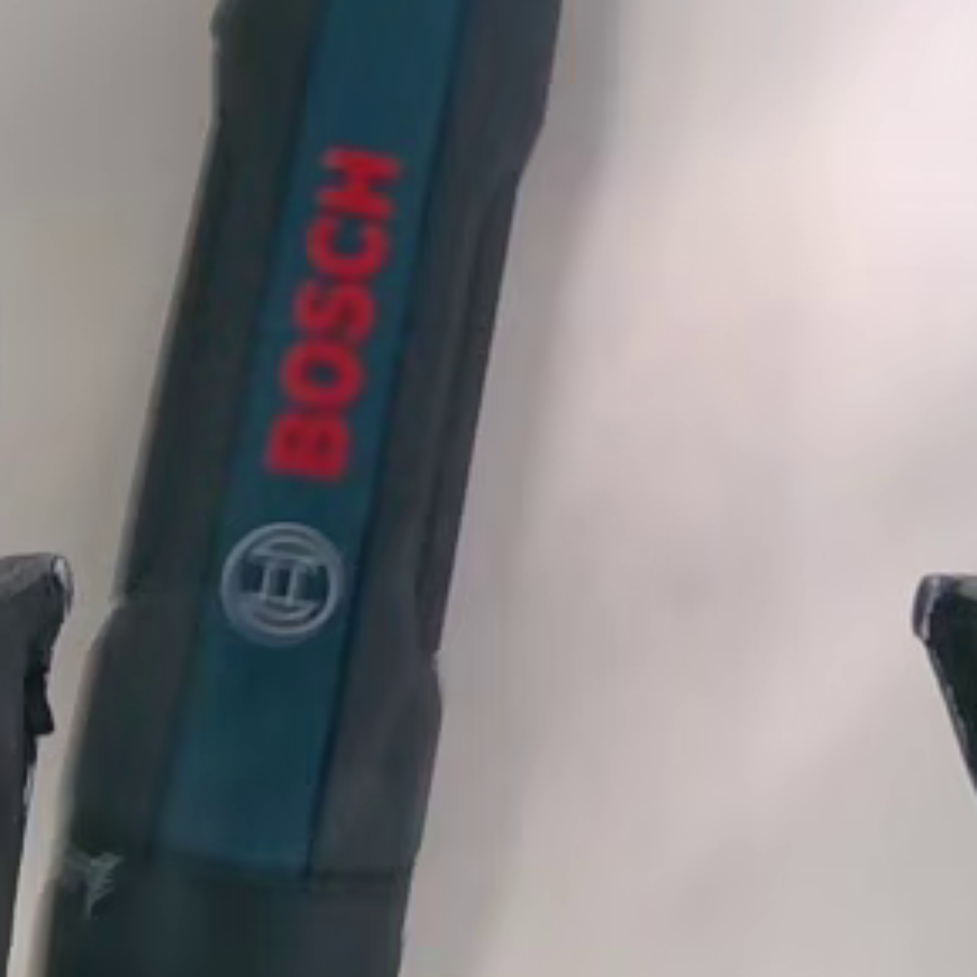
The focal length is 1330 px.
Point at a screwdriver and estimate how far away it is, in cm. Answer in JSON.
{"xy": [261, 712], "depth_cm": 12.8}
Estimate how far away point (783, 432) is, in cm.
16.1
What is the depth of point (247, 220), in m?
0.137
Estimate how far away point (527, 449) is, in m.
0.163
